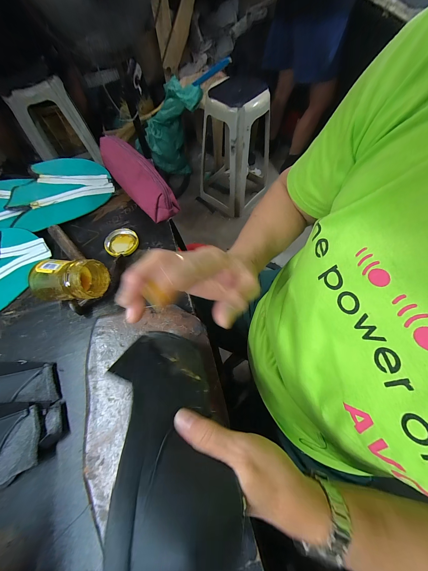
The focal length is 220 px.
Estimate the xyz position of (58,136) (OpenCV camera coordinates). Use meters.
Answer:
(-1.148, -1.096, 1.624)

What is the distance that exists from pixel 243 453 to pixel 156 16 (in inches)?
82.30

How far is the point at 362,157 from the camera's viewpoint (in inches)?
7.31

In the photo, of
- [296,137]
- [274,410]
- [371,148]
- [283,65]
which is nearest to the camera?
[371,148]

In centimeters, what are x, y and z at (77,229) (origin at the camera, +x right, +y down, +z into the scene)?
(-26.7, -10.9, 43.3)

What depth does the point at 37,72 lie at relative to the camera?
3.757ft

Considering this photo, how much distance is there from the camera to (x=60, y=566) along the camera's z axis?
9.36 inches

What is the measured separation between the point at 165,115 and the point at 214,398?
138.7cm

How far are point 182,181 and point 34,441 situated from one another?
140.7 cm

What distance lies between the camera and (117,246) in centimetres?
41.0

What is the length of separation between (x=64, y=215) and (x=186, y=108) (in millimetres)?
1041

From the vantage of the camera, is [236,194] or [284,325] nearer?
[284,325]

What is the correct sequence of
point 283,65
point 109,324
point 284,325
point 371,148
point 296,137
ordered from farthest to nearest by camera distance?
point 296,137
point 283,65
point 109,324
point 284,325
point 371,148

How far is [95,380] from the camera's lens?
29.5 centimetres

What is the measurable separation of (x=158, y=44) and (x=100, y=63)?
0.427m

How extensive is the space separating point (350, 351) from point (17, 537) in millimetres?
412

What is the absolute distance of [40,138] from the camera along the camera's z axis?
125.7 cm

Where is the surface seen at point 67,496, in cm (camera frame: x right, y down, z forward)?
(-17.3, 25.0, 26.1)

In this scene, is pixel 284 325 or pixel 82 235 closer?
pixel 284 325

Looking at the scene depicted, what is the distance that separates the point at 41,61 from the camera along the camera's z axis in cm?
111.8

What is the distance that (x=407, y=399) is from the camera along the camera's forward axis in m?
0.164

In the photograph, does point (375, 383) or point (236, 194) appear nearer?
point (375, 383)

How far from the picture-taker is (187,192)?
4.706 ft
